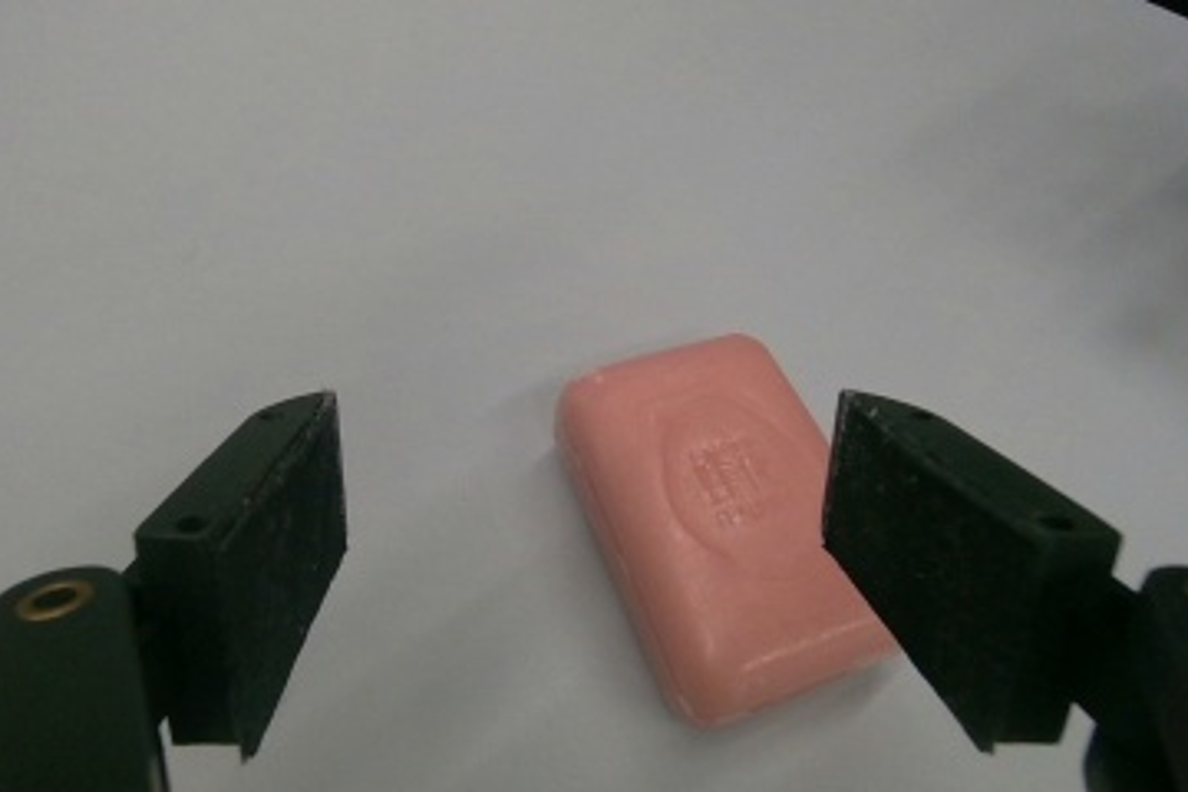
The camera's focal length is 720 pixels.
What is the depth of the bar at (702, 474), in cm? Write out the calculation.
True size ≈ 7.6 cm
Edges: (654, 353), (790, 693)
Apparent size = √((790 − 654)² + (693 − 353)²) = 366 px
Distance = focal length × true size / apparent size = 720 × 7.6 / 366 = 15.0 cm
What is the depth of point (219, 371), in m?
0.191
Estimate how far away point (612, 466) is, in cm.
15.3
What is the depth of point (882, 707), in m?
0.151
